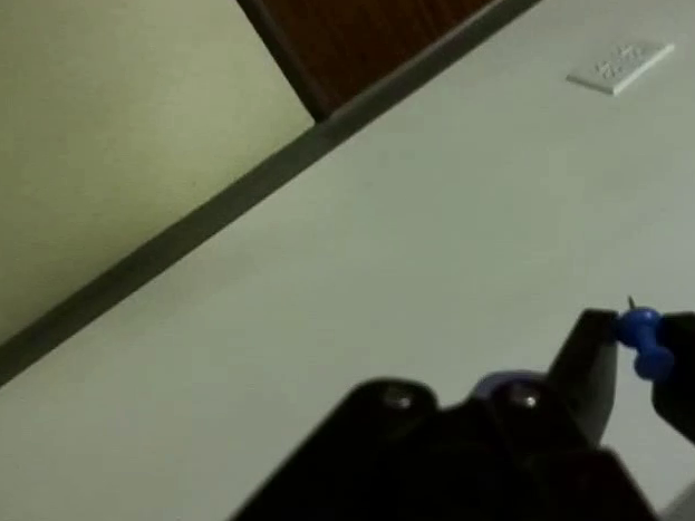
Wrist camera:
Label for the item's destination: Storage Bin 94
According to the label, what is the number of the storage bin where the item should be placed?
The item should be placed in storage bin 94.

Say how far the point at (224, 389) is from the small blue push pin at (653, 358). (in inches)
35.7

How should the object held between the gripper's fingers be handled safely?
Hold its plastic head, avoiding the sharp point

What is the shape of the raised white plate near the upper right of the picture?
Flat and four-sided

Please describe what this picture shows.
A dark gripper holds a small blue push pin in front of a pale surface, with a dark strip, a yellowish area and a reddish-brown panel beyond it.

